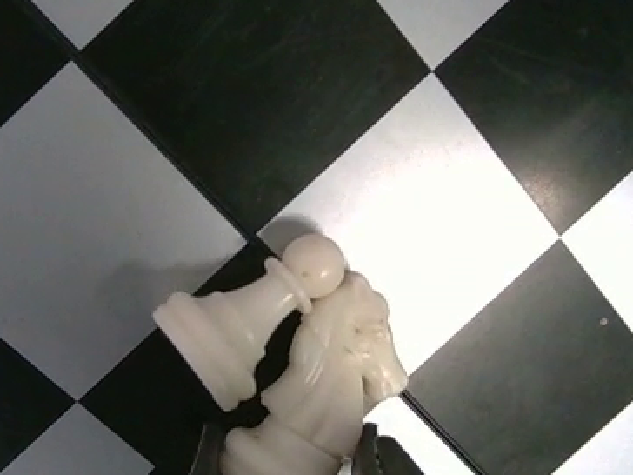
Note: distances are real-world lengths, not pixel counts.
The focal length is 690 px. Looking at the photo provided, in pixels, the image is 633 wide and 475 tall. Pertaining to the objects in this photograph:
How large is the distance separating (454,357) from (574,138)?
0.036 metres

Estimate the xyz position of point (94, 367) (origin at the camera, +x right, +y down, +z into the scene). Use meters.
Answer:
(-0.029, 0.017, 0.089)

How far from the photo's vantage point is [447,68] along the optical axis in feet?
0.296

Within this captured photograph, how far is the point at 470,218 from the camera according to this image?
9.6 cm

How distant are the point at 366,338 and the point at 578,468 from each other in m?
0.048

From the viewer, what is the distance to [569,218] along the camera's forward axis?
10.0 centimetres

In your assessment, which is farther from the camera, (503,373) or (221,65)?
(503,373)

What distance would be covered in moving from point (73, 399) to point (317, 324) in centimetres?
3.4

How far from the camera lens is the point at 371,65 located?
8.8 cm

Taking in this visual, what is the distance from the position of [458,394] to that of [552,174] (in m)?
0.035

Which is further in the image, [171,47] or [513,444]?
[513,444]

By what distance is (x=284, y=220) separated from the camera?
0.296ft

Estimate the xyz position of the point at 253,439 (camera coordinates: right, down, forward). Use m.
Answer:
(-0.008, 0.025, 0.085)

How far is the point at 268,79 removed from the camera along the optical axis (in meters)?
0.085

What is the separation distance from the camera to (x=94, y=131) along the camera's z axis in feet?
0.269

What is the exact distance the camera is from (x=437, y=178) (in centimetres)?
9.4

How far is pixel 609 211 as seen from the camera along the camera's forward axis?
101 mm

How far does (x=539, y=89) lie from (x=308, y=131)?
0.033 m

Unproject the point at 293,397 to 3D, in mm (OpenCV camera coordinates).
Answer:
(-3, 20, 86)

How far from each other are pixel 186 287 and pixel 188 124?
2.1 cm
